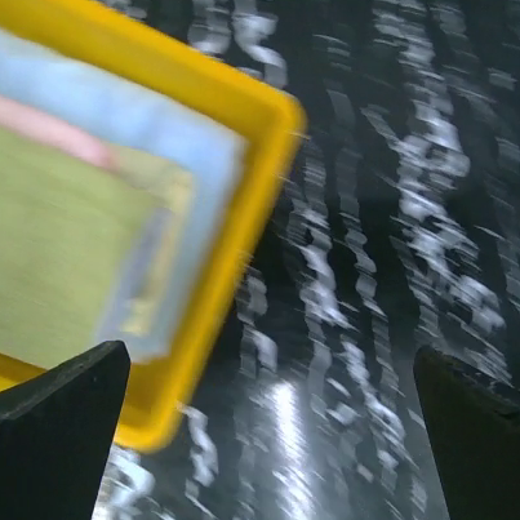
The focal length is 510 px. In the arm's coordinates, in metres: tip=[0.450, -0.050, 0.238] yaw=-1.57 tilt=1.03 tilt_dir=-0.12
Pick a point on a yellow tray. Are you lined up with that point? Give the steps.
Yellow tray: at (44, 12)
Going straight down, the gripper lands at: (208, 366)
Gap right in the picture ≈ -0.119 m
Gap up in the picture ≈ 0.226 m
Picture right, in the arm's axes = (cos(yaw), sin(yaw)) = (cos(-1.57), sin(-1.57)) = (0.001, -1.000)
Picture up, in the arm's axes = (-sin(yaw), cos(yaw)) = (1.000, 0.001)
Move = gap right · picture right + gap up · picture up = -0.119 · (0.001, -1.000) + 0.226 · (1.000, 0.001) = (0.226, 0.119) m
Goal = tip + move = (0.450, -0.050) + (0.226, 0.119) = (0.676, 0.069) m
Length of the move = √(0.226² + 0.119²) = 0.255 m
Lined up (within 0.02 m)? 0.255 ≥ 0.02, so no
